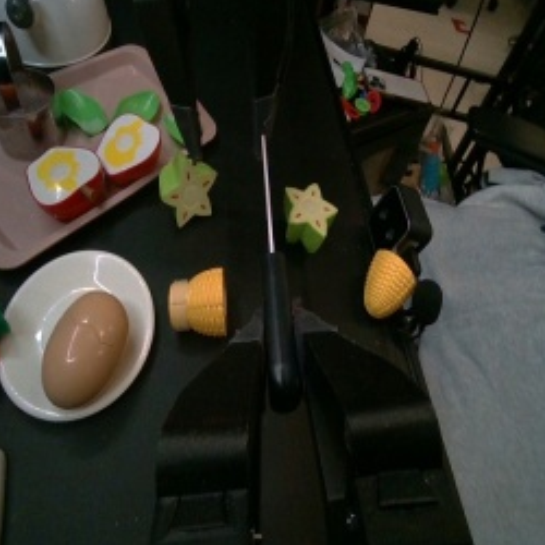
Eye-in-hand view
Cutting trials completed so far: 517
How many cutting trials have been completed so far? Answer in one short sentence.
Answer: 517 cutting trials have been completed so far.
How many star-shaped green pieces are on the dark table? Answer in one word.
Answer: Two
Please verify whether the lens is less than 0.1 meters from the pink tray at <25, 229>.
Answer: no
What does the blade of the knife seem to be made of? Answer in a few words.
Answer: Shiny metal
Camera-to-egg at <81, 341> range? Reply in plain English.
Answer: Along the camera's viewing axis, the egg at <81, 341> is 0.208 meters out.
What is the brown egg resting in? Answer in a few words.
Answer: A white bowl
